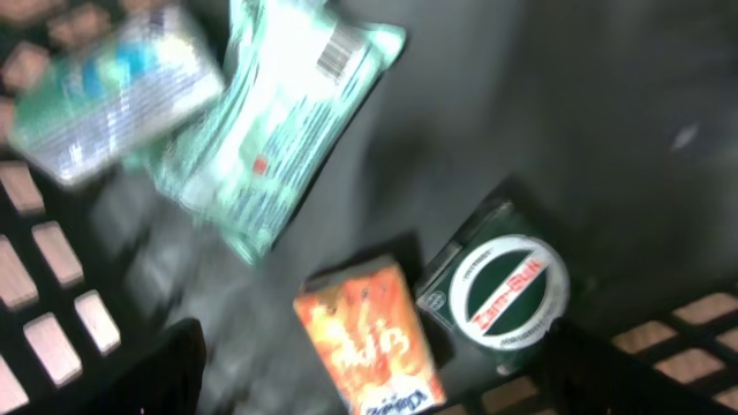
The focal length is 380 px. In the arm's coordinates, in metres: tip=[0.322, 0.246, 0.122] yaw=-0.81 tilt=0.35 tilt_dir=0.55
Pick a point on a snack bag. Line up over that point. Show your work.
Snack bag: pixel (358, 316)
Going straight down, the gripper lands at: (355, 250)
Gap right in the picture: about 0.000 m
Gap up in the picture: about -0.023 m
Picture right, in the arm's axes = (cos(yaw), sin(yaw)) = (cos(-0.81), sin(-0.81)) = (0.689, -0.724)
Picture up, in the arm's axes = (-sin(yaw), cos(yaw)) = (0.724, 0.689)
Move = gap right * picture right + gap up * picture up = 0.000 * (0.689, -0.724) + (-0.023) * (0.724, 0.689) = (-0.017, -0.016) m
New position = tip + move = (0.322, 0.246) + (-0.017, -0.016) = (0.305, 0.230) m
Length of the move = sqrt((-0.017)^2 + (-0.016)^2) = 0.023 m
Lined up to begin with (within 0.02 m)? 0.023 >= 0.02, so no
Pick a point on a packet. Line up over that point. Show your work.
Packet: pixel (117, 92)
Going straight down, the gripper lands at: (355, 250)
Gap right in the picture: about -0.094 m
Gap up in the picture: about 0.071 m
Picture right, in the arm's axes = (cos(yaw), sin(yaw)) = (cos(-0.81), sin(-0.81)) = (0.689, -0.724)
Picture up, in the arm's axes = (-sin(yaw), cos(yaw)) = (0.724, 0.689)
Move = gap right * picture right + gap up * picture up = -0.094 * (0.689, -0.724) + 0.071 * (0.724, 0.689) = (-0.013, 0.117) m
New position = tip + move = (0.322, 0.246) + (-0.013, 0.117) = (0.309, 0.363) m
Length of the move = sqrt((-0.013)^2 + 0.117^2) = 0.118 m
Lined up to begin with (within 0.02 m)? 0.118 >= 0.02, so no
